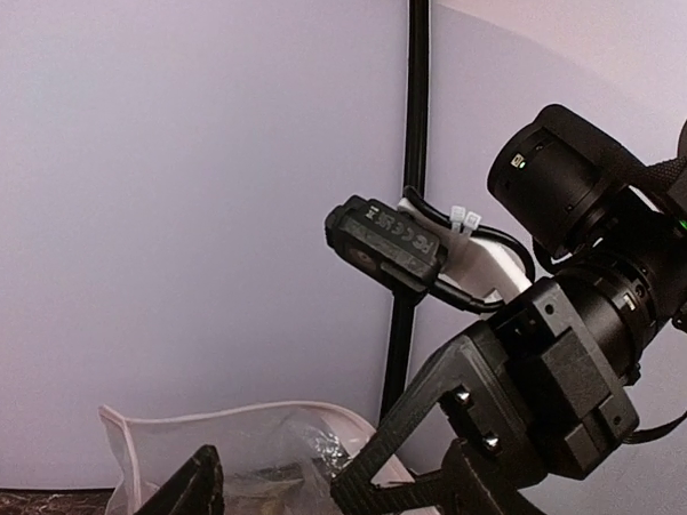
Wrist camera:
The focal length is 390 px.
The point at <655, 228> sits one hundred forty-nine millimetres from the camera.
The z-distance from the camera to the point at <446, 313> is six hundred sixty-one millimetres.
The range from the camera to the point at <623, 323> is one hundred thirty millimetres.
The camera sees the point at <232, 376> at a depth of five hundred seventy-nine millimetres.
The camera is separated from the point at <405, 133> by seven hundred twenty-four millimetres.
